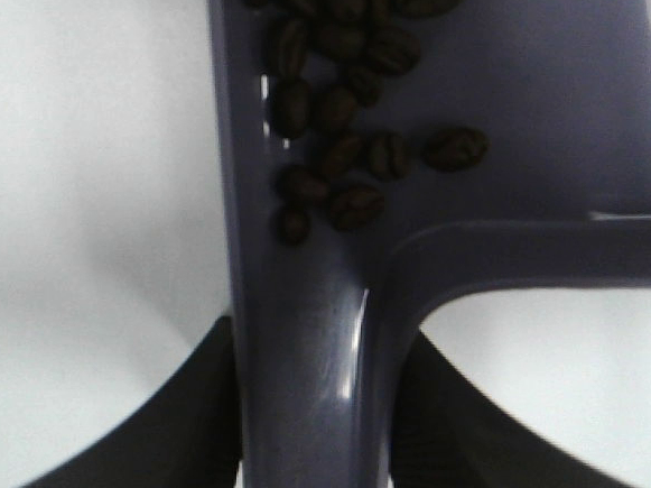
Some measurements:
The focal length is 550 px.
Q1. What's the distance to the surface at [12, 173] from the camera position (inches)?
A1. About 5.0 in from the camera.

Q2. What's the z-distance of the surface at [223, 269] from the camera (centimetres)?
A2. I'd estimate 14.0 cm.

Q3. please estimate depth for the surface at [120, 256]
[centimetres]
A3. About 13.7 cm from the camera.

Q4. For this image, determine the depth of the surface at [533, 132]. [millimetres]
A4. 128 mm.

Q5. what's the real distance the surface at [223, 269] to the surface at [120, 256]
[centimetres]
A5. The distance is about 2.6 cm.

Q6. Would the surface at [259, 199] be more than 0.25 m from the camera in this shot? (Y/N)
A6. N

